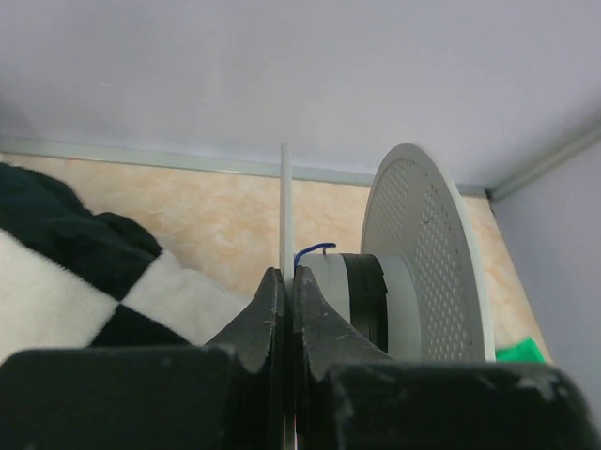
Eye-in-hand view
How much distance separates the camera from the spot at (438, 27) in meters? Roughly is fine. 0.46
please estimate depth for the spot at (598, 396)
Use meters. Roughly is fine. 0.68
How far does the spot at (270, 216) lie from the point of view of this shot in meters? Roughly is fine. 0.58
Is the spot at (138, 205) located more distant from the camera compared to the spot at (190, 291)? yes
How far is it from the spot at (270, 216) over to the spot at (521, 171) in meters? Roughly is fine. 0.54
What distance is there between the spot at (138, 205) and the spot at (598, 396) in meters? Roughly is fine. 0.79
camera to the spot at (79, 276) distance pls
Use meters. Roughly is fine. 0.26
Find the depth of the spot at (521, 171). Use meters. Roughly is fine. 0.80
